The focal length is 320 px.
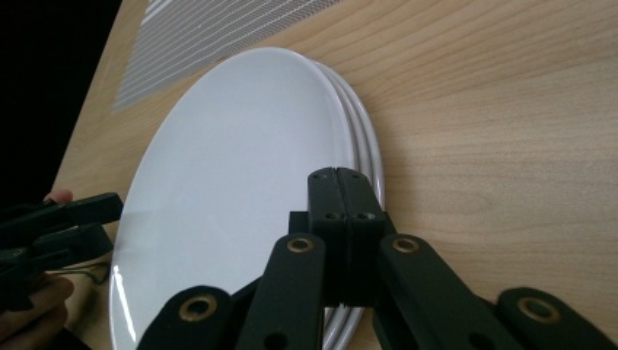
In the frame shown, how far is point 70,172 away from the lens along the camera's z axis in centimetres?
49.5

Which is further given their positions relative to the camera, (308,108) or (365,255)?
(308,108)

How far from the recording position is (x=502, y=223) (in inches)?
4.32

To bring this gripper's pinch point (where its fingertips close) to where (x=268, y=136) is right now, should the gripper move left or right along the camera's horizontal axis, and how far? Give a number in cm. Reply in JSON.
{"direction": "left", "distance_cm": 3.3}

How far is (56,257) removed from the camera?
20.7 cm

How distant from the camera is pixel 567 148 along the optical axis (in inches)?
4.11

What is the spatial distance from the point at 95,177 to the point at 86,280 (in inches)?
5.53

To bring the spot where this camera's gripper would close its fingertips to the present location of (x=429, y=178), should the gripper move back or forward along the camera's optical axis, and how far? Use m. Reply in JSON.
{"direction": "forward", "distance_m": 0.018}

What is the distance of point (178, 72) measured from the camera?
335mm

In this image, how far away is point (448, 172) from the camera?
0.13 metres

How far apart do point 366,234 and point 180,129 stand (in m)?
0.20

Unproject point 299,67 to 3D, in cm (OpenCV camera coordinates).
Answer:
(-0.5, -5.7, 16.8)

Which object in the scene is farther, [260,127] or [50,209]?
[50,209]

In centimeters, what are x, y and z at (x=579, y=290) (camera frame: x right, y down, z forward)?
(8.0, 3.4, 9.2)

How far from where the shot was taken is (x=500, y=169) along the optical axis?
0.12m

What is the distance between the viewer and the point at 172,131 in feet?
0.77

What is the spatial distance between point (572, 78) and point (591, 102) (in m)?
0.01

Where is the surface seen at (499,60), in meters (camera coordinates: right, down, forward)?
(0.077, -0.046, 0.127)

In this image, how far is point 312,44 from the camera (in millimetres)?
206

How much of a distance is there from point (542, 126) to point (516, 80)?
22mm

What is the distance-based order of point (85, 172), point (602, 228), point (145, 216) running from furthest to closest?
point (85, 172)
point (145, 216)
point (602, 228)

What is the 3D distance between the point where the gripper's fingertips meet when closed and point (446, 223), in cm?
4.7

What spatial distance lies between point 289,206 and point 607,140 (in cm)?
12.9

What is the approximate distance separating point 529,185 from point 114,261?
253 mm

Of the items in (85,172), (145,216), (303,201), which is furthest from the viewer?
(85,172)

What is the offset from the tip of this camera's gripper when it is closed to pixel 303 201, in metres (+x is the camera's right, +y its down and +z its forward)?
(-0.011, 0.008, 0.052)
